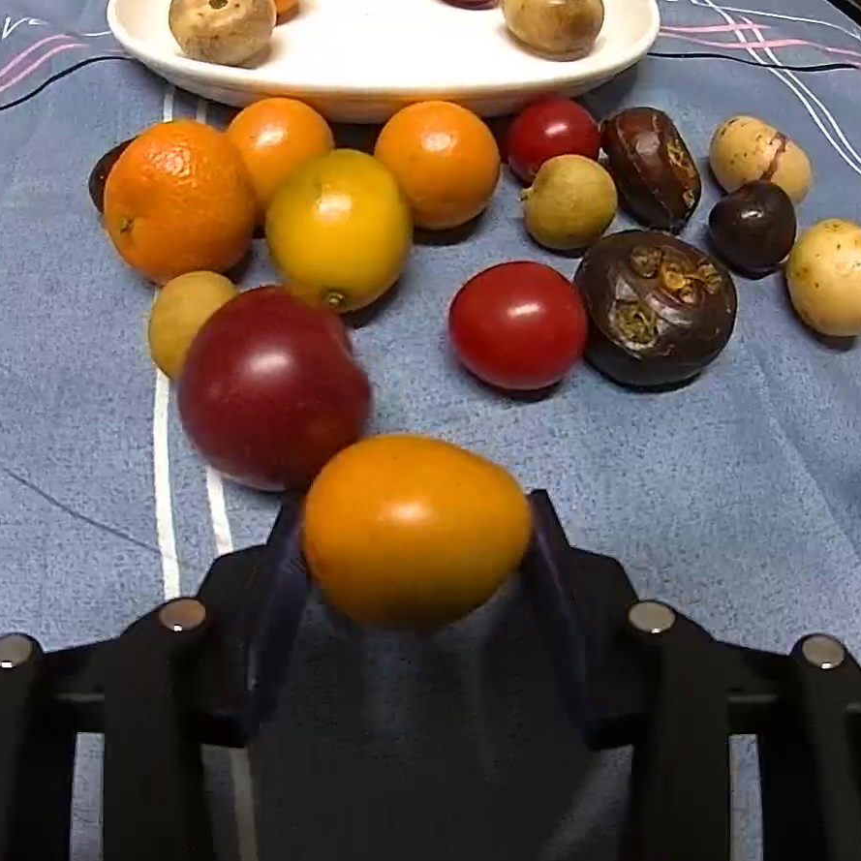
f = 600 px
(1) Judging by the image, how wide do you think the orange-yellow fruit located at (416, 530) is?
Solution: The physical width of the orange-yellow fruit located at (416, 530) comes out to 0.040 meters.
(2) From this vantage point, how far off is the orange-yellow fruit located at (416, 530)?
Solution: The depth at the orange-yellow fruit located at (416, 530) is 0.092 meters.
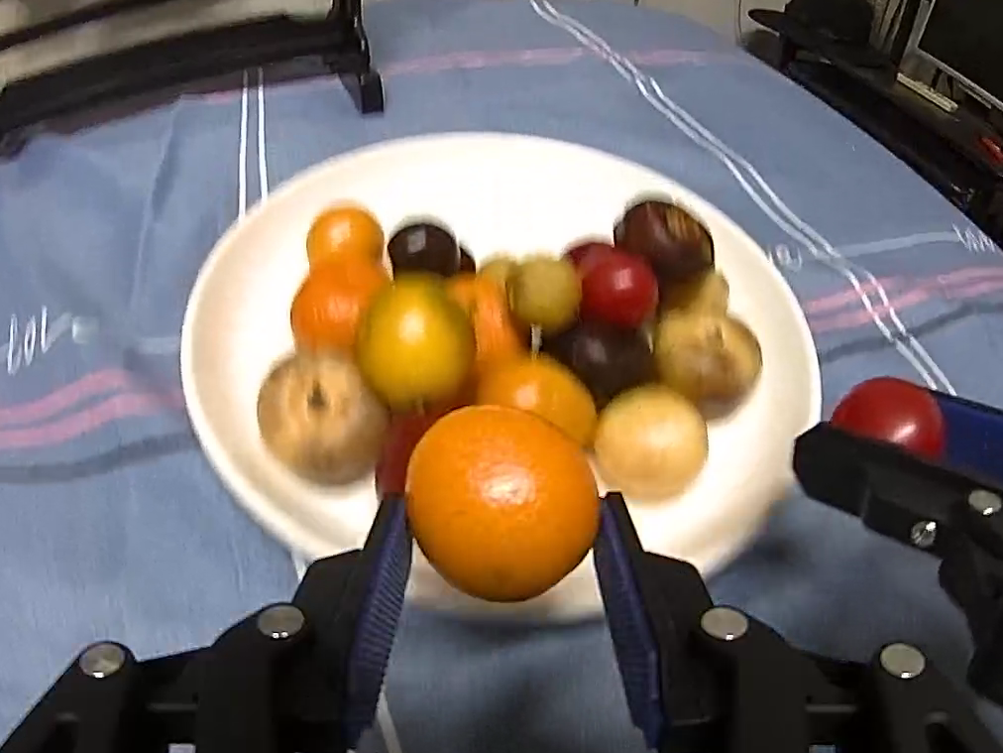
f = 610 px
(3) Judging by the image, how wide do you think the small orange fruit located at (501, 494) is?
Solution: The physical width of the small orange fruit located at (501, 494) comes out to 0.035 meters.
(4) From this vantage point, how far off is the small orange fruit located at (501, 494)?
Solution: The depth at the small orange fruit located at (501, 494) is 0.103 meters.
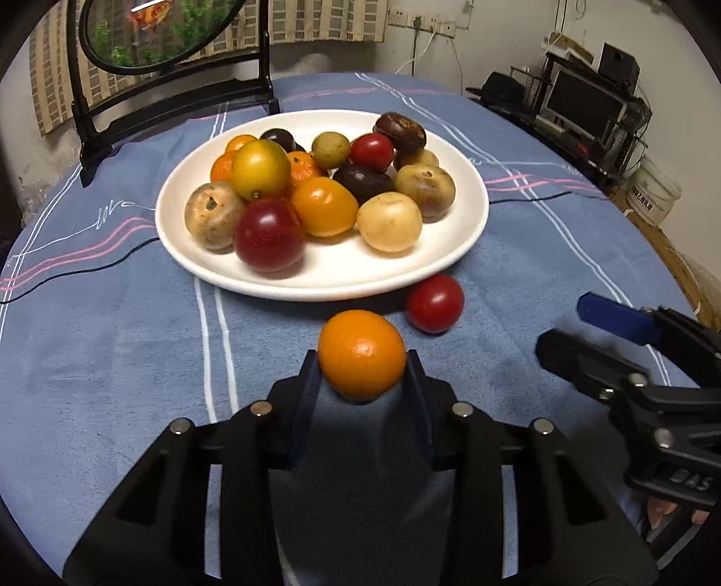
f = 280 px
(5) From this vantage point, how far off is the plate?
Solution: The depth at the plate is 0.163 meters.
